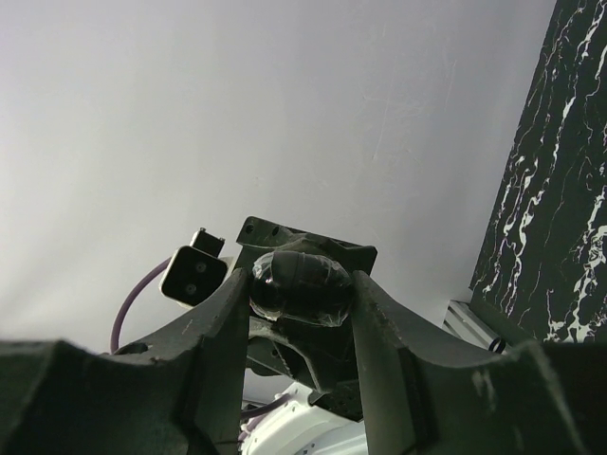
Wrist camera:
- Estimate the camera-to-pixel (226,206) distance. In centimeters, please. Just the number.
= 68.4
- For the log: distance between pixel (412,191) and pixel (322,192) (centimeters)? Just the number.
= 16.2
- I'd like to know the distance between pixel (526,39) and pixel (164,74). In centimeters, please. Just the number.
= 61.5
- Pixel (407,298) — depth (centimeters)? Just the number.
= 71.6
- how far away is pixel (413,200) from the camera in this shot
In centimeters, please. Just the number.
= 67.8
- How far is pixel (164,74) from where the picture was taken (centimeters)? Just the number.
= 63.7
